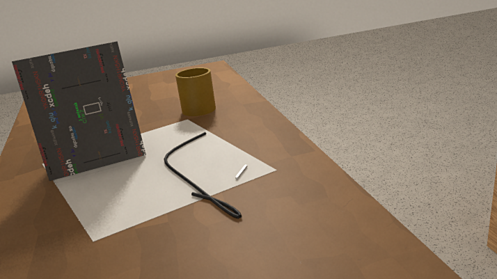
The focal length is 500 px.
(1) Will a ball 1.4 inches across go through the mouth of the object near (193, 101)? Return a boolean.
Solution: true
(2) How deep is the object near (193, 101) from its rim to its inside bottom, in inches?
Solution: around 3.0 inches
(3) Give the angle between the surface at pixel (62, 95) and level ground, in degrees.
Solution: around 79°
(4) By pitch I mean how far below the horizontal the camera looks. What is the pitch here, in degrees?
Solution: around 23°
